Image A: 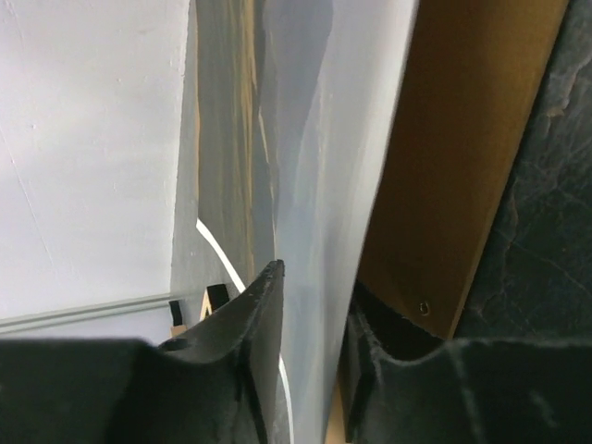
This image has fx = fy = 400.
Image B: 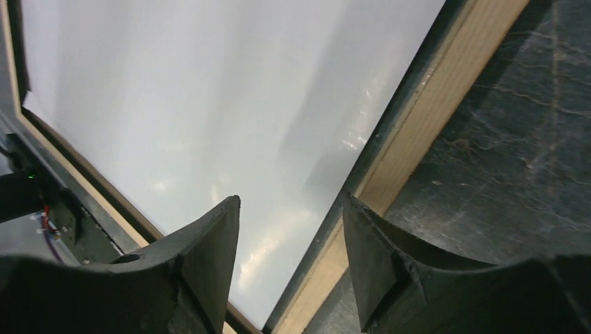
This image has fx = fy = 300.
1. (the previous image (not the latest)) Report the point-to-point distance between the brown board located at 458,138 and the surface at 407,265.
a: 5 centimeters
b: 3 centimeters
a
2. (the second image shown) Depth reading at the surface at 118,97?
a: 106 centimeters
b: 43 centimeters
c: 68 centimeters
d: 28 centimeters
d
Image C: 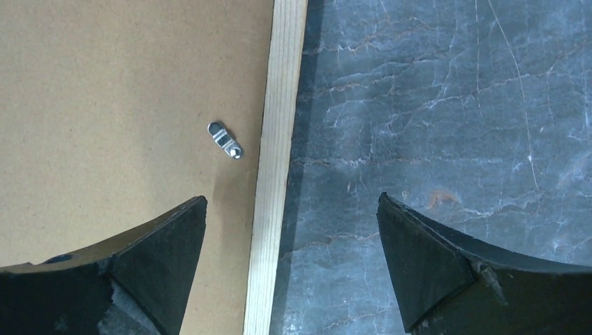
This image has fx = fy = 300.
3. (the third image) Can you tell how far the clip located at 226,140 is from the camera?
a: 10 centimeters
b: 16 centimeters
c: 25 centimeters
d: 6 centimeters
b
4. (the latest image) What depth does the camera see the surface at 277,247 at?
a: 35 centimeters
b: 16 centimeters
b
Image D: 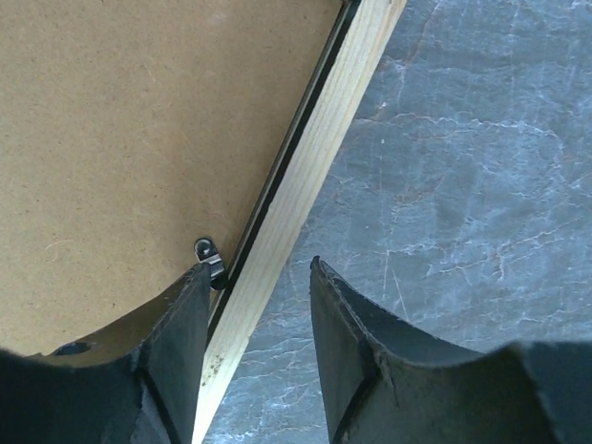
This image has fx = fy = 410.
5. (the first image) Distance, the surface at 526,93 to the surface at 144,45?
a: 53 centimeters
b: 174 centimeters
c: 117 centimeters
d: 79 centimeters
a
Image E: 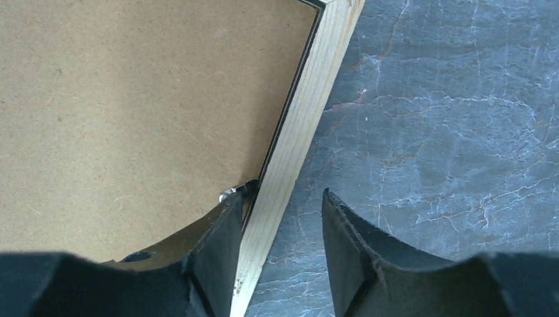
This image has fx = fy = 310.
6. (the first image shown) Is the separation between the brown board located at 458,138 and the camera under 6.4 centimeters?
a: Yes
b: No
b
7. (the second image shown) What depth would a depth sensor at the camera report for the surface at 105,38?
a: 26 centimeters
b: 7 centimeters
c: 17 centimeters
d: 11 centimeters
a
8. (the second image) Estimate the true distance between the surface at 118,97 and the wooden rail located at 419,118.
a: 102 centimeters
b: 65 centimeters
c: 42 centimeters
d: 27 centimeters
d
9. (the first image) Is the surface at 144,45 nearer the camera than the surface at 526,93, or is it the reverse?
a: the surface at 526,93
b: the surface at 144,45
a
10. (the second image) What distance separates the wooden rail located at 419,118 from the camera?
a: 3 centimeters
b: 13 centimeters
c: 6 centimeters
b
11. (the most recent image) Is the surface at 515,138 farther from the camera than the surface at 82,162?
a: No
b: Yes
b
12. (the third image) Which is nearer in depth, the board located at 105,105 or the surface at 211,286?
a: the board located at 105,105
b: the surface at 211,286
a
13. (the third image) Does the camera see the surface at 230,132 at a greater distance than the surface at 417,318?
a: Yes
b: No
a
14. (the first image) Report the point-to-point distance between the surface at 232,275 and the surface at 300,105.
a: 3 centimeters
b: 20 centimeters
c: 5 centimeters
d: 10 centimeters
b
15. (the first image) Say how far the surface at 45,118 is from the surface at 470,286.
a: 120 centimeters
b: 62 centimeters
b
